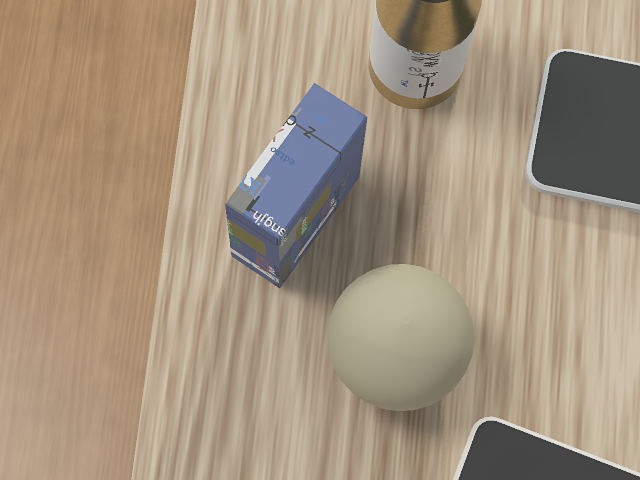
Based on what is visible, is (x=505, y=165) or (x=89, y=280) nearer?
(x=505, y=165)

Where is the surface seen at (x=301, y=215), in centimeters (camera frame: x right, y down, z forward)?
(-0.8, -1.1, 69.8)

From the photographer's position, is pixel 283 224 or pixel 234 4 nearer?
pixel 283 224

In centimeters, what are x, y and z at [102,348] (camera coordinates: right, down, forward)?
(-20.2, 10.1, 148.2)

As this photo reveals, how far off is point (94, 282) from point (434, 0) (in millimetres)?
863

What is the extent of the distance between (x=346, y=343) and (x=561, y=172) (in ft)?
0.493

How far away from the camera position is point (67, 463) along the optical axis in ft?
4.761

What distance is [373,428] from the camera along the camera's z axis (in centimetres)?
74.5

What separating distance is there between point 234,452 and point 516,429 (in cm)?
13.1

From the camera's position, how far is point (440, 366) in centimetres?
69.7

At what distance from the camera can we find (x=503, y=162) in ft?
2.572

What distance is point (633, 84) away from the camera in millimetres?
788

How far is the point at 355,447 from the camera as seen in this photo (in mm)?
743

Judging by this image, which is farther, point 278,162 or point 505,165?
point 505,165

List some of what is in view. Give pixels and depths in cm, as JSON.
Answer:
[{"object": "box", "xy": [296, 185], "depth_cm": 68.9}]

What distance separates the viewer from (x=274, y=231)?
2.242ft

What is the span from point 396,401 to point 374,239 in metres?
0.098

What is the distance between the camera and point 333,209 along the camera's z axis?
76.7cm
